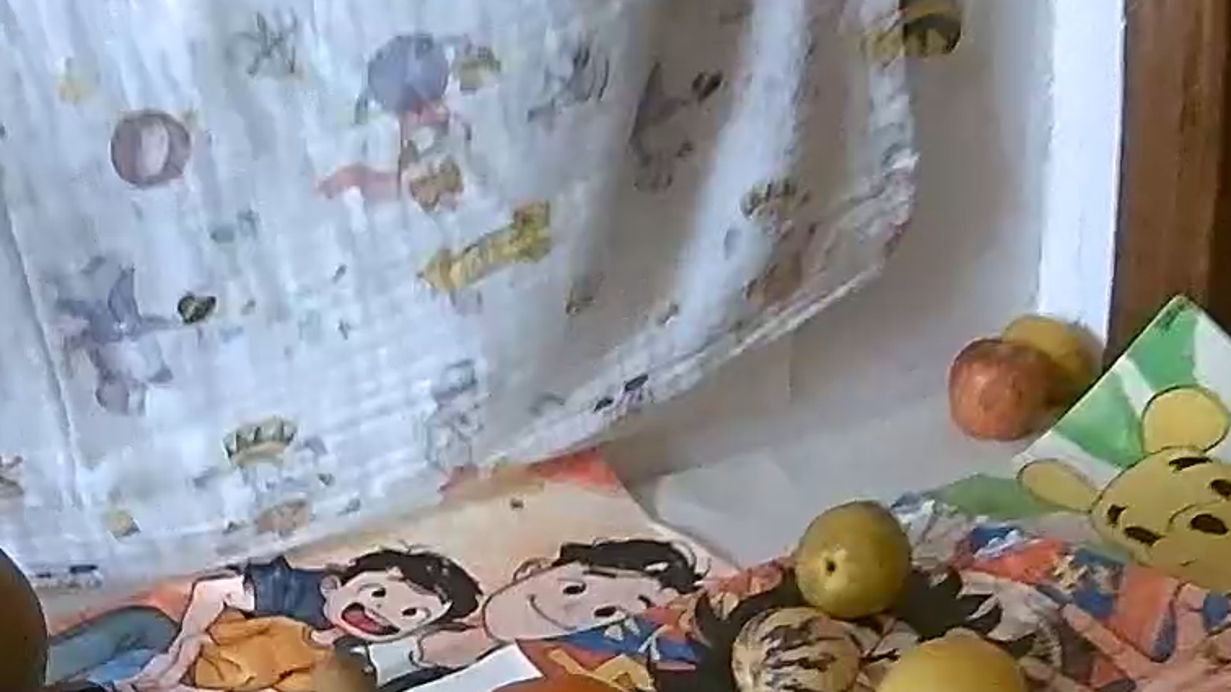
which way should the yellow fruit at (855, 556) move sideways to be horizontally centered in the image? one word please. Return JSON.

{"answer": "left"}

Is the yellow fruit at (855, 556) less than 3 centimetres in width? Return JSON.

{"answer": false}

